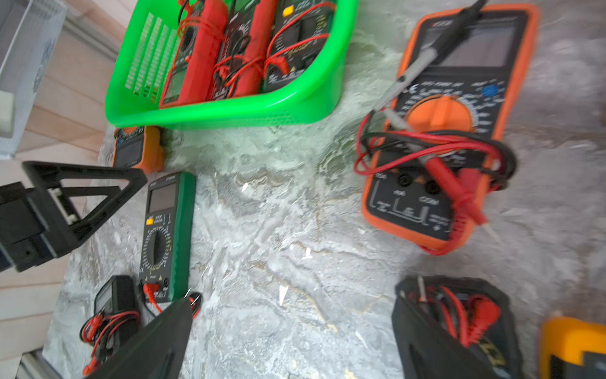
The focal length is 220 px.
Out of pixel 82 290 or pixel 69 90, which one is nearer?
pixel 82 290

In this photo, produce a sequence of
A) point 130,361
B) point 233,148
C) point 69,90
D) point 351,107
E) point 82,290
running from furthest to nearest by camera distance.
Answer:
1. point 69,90
2. point 82,290
3. point 233,148
4. point 351,107
5. point 130,361

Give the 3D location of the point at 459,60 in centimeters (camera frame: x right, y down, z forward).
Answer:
(11.9, -9.2, 17.1)

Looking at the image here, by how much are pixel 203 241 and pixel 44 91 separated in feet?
1.854

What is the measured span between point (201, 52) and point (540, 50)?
365 mm

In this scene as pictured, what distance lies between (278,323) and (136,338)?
0.616 ft

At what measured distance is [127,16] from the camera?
499 mm

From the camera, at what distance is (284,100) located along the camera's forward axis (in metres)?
0.166

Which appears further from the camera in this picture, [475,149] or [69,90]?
[69,90]

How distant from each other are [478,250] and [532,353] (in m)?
0.063

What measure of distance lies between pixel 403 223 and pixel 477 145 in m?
0.066

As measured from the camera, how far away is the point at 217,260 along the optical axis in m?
0.286

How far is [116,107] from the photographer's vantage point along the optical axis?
1.034 feet

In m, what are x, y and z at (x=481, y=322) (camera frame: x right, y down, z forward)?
(0.104, 0.072, 0.133)

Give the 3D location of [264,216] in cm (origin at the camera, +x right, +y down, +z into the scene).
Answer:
(-4.9, 3.1, 26.9)

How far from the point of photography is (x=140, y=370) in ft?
0.203

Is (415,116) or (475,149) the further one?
(415,116)

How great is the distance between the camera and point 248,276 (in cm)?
25.9

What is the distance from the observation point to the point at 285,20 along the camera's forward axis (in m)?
0.265

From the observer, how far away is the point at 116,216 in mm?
424

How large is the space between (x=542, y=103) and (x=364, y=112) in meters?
0.137

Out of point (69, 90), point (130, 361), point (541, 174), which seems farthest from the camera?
point (69, 90)

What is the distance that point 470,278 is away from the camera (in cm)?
16.0
